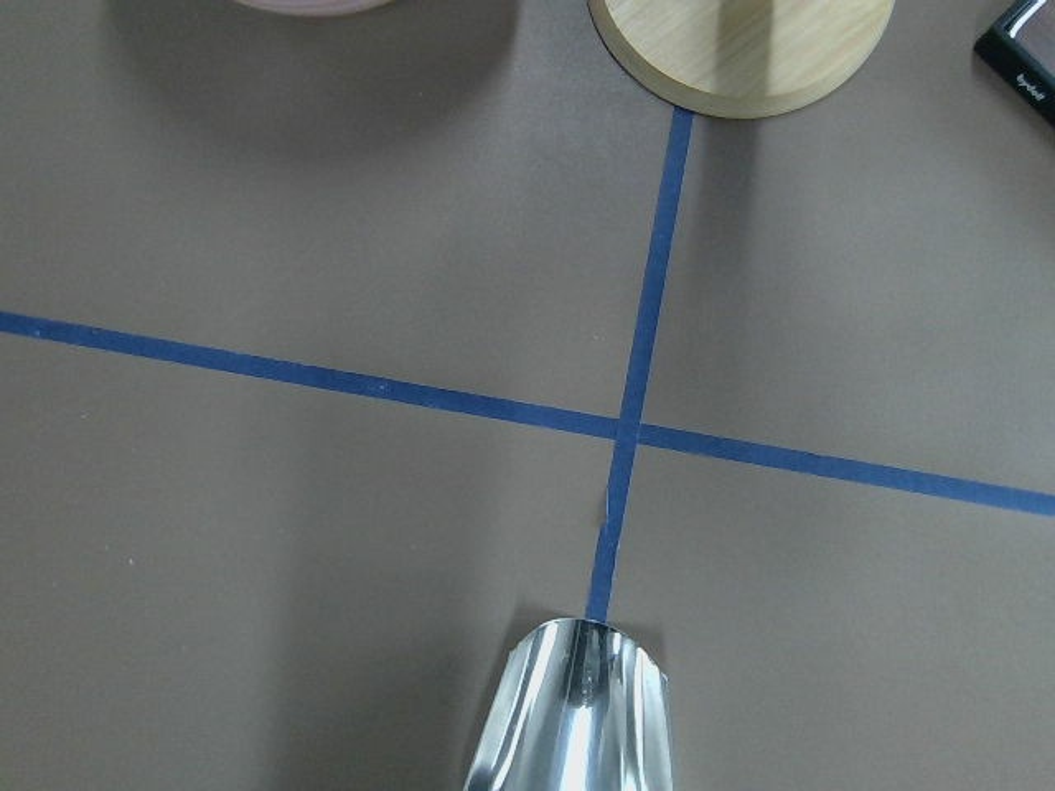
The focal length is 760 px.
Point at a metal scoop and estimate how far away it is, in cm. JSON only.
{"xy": [581, 712], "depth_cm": 33.4}
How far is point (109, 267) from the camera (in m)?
0.370
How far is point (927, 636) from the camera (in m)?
0.354
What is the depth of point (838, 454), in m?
0.360
